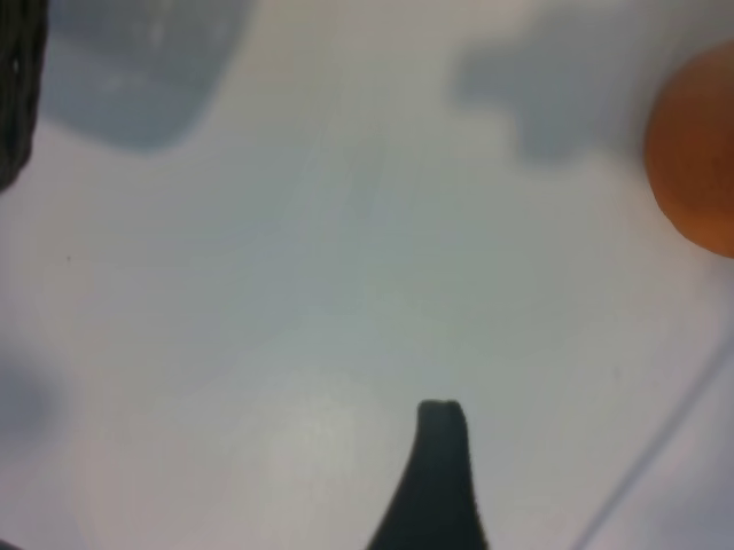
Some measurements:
The orange at column 699, row 160 and point column 577, row 38 sit about 5.9 cm from each other.
Point column 143, row 512 has a depth from the camera of 21.4 cm.
From the lens, point column 132, row 415 is about 21.5 cm away.
The z-distance from the camera to the orange at column 699, row 160 is 19.2 cm.
